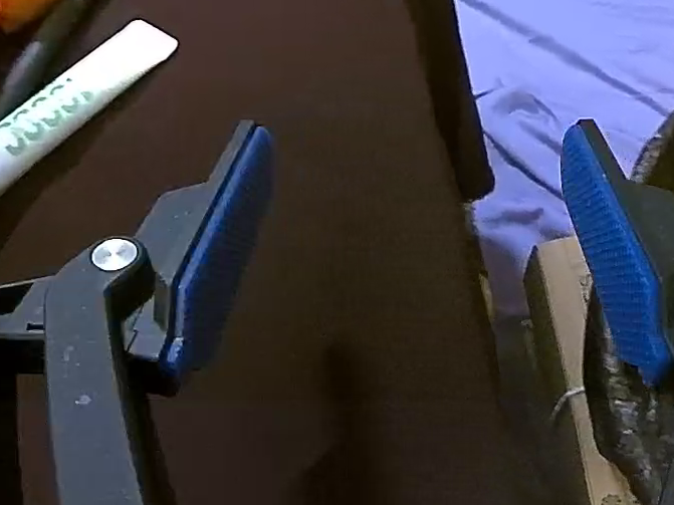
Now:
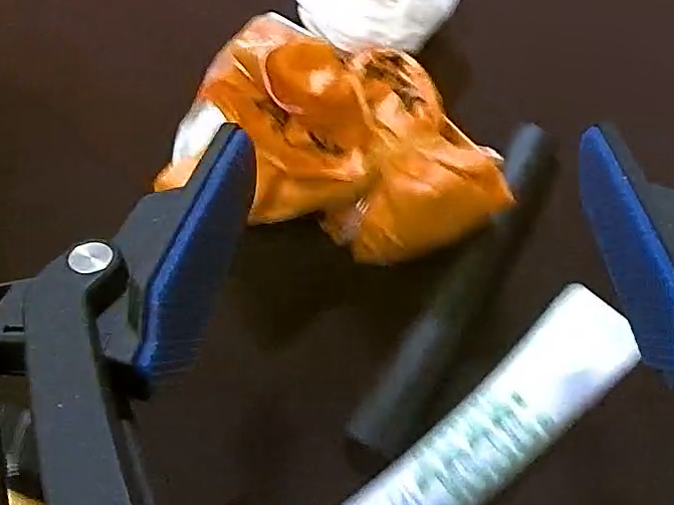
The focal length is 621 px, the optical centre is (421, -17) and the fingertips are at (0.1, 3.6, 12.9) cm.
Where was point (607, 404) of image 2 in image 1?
[143, 82]
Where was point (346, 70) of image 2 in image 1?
out of view
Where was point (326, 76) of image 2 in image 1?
out of view
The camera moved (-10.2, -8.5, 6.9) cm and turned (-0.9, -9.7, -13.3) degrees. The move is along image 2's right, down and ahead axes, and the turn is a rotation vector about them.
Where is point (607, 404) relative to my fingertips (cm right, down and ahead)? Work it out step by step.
Same point in image 1: (143, 82)
Lens distortion: too large to triangulate
Depth ≈ 11.7 cm
Right of the camera ≈ 4.4 cm
Down from the camera ≈ 9.9 cm
Offset = (right, down, depth) - fingertips = (4.4, 9.9, 11.7) - (0.1, 3.6, 12.9) = (4.3, 6.3, -1.2) cm
Is that point where the fingertips would close? no
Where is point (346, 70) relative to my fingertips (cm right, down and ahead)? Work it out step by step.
Same point in image 1: out of view, so can't triangulate
Depth ≈ 14.3 cm
Right of the camera = (x - centre x) × depth / focal length = (346 - 421) × 14.3 / 621 = -1.7 cm
Down from the camera = (y - centre y) × depth / focal length = (70 - (-17)) × 14.3 / 621 = 2.0 cm
Offset = (right, down, depth) - fingertips = (-1.7, 2.0, 14.3) - (0.1, 3.6, 12.9) = (-1.8, -1.6, 1.4) cm
Is that point where the fingertips would close? no
